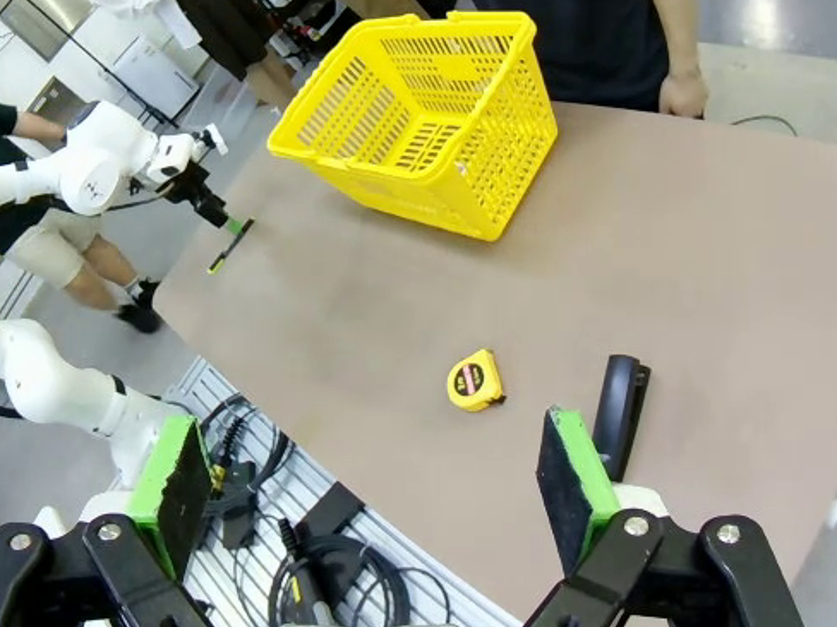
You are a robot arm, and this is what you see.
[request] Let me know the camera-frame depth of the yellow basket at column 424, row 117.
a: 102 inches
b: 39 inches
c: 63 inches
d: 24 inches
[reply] b
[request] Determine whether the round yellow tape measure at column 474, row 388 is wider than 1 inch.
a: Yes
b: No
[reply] a
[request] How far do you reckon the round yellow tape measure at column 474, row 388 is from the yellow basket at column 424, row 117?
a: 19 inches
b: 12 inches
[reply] a
